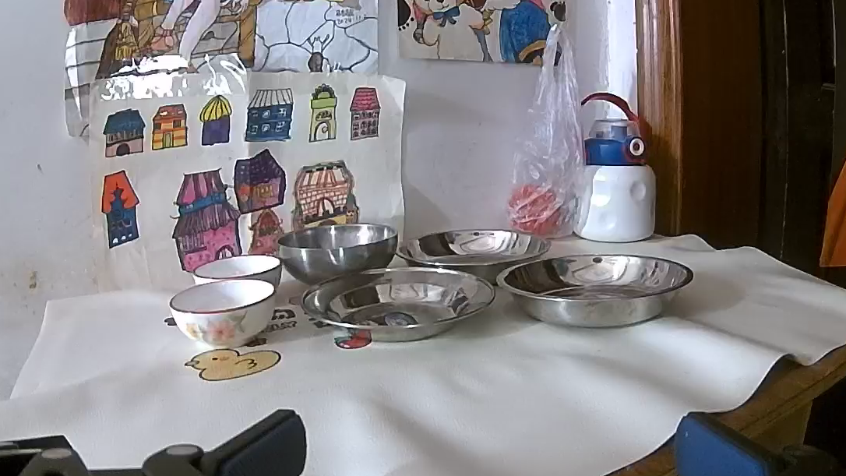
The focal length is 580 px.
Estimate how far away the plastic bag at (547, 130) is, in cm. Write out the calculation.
Actual span ~ 7.4 cm
Opposite edges: (525, 127), (582, 135)
Span in pixels = sqrt((582 - 525)**2 + (135 - 127)**2) = 58 px
Distance from the camera = focal length * actual span / span in pixels = 580 * 7.4 / 58 = 74.0 cm
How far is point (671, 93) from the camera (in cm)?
75.1
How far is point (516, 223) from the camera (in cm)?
76.0
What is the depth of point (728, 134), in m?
0.81
